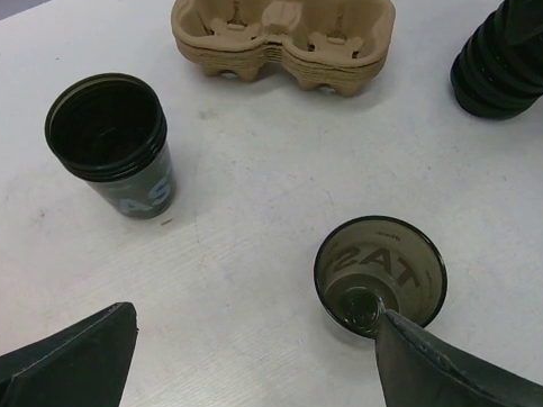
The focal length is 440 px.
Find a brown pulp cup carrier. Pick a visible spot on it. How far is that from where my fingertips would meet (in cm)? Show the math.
Where the fingertips would meet: pixel (253, 316), depth ≈ 14.9 cm
Brown pulp cup carrier: pixel (288, 36), depth ≈ 42.2 cm
Forward = object depth - fingertip depth = 42.2 - 14.9 = 27.3 cm
Right of the fingertips ≈ 2.4 cm
Down from the fingertips ≈ -23.7 cm
Total distance = √(forward² + right² + down²) = √(27.3² + 2.4² + (-23.7)²) = 36.2 cm
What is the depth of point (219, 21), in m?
0.470
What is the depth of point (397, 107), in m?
0.460
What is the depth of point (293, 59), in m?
0.413
